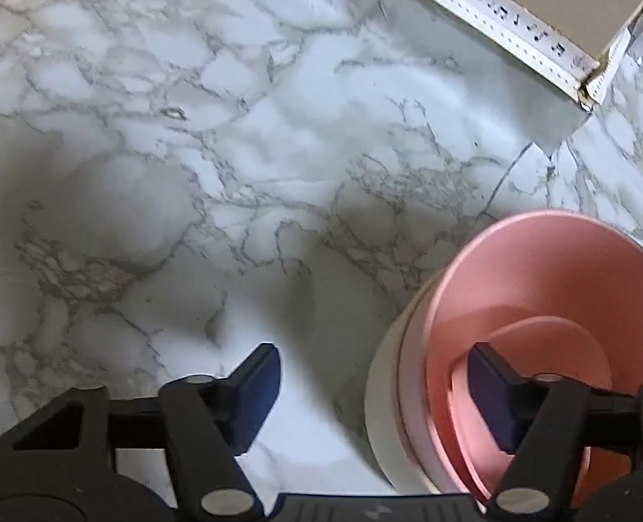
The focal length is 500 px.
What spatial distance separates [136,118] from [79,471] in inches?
8.61

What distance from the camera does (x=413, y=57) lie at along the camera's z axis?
31.2 centimetres

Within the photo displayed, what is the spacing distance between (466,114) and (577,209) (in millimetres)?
96

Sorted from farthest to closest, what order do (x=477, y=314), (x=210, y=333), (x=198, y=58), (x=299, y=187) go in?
1. (x=198, y=58)
2. (x=299, y=187)
3. (x=210, y=333)
4. (x=477, y=314)

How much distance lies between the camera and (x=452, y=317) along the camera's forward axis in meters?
0.168

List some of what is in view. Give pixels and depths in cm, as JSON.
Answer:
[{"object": "marble counter", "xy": [146, 161], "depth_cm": 23.8}]

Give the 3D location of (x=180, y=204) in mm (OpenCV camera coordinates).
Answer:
(-67, -26, 232)

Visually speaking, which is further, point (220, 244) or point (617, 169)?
point (617, 169)

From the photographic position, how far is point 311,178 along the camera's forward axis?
0.256 m

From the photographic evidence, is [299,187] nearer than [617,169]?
Yes

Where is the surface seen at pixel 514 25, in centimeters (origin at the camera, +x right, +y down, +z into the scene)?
(11.5, -14.3, 26.5)

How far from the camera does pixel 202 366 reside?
0.203 metres

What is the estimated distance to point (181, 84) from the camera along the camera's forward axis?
26.3 centimetres

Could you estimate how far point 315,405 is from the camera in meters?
0.206

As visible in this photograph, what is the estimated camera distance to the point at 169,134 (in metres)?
0.248

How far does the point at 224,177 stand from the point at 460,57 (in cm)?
16.8

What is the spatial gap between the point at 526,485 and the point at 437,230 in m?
0.205

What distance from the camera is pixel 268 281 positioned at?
22.6 cm
